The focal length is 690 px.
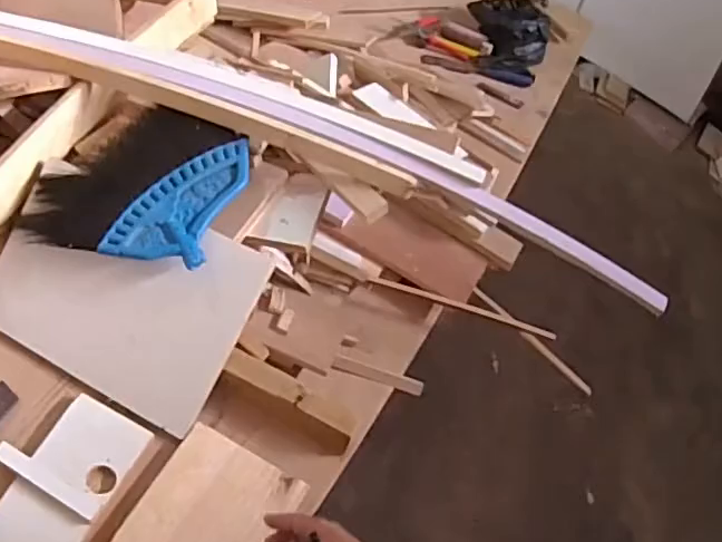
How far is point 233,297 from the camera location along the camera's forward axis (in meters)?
0.827

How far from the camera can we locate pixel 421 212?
1059 millimetres

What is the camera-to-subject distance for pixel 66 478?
725 mm

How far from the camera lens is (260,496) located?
783mm

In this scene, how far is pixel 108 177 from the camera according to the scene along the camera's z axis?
857mm

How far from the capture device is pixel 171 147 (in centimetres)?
87.7

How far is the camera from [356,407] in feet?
2.849

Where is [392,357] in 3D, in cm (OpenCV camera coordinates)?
(4.5, 12.2, 97.1)

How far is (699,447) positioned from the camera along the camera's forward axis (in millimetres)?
1868

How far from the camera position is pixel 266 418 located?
33.45 inches
